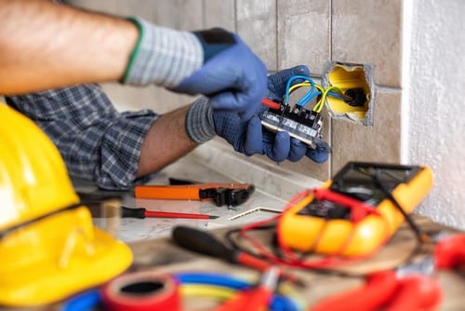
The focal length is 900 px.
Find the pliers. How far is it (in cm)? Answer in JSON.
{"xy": [198, 192], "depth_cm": 134.5}
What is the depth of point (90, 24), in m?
1.011
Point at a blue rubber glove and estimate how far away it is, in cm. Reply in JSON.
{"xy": [262, 136], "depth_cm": 127.0}
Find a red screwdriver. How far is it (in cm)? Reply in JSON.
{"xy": [219, 250], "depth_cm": 93.8}
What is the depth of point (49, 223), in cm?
92.8
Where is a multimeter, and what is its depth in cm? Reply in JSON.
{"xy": [353, 209], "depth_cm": 94.0}
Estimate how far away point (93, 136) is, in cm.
154.3
